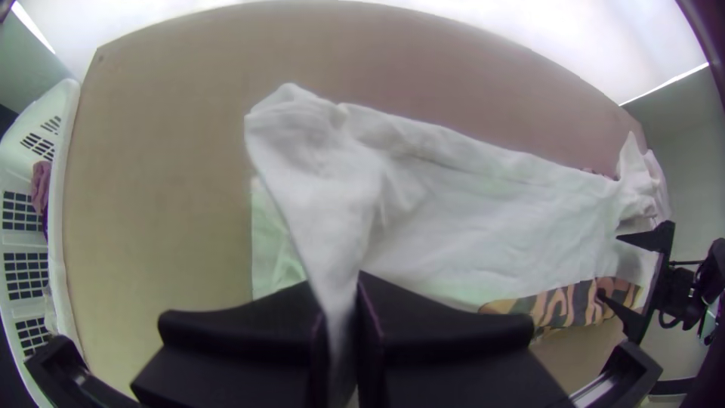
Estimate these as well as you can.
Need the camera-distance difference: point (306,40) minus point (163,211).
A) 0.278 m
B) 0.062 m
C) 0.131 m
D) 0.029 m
D)
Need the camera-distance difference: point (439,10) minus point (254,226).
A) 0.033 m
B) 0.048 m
B)
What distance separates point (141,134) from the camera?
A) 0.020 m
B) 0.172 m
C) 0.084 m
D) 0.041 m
B)
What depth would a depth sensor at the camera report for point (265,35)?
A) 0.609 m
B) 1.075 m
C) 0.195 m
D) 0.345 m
C)
